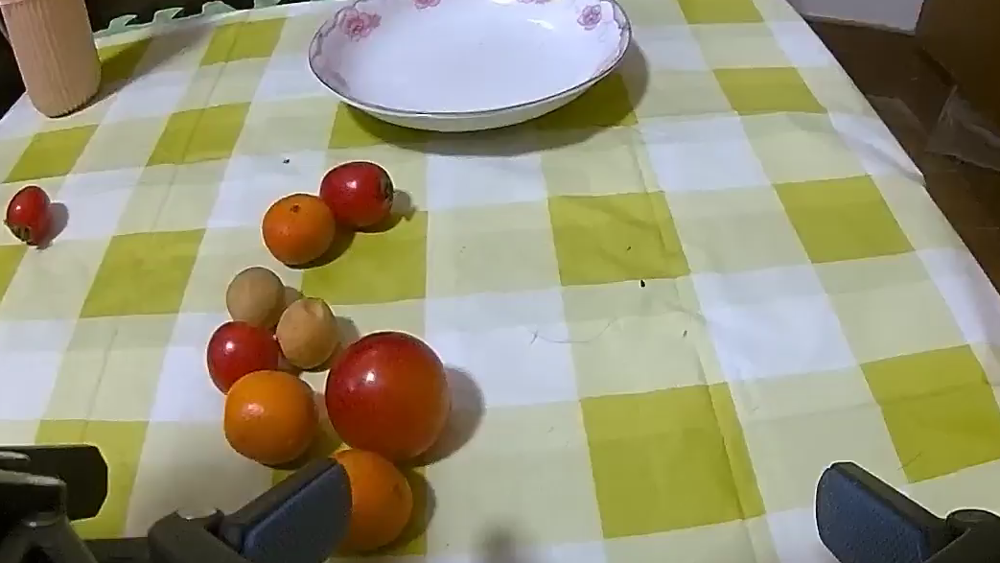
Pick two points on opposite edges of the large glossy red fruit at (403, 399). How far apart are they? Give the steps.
Physical span ≈ 4.1 cm
Opposite edges: (330, 372), (449, 416)
Apparent span = sqrt((449 - 330)^2 + (416 - 372)^2) = 127 px
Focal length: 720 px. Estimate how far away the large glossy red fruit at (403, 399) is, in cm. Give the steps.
Depth = focal length * physical span / apparent span = 720 * 4.1 / 127 = 23.2 cm
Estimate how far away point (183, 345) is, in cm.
26.3
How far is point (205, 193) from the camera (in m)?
0.33
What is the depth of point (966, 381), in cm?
26.2
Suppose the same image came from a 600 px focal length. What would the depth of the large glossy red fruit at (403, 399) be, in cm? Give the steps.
Depth = focal length * physical span / apparent span = 600 * 4.1 / 127 = 19.4 cm
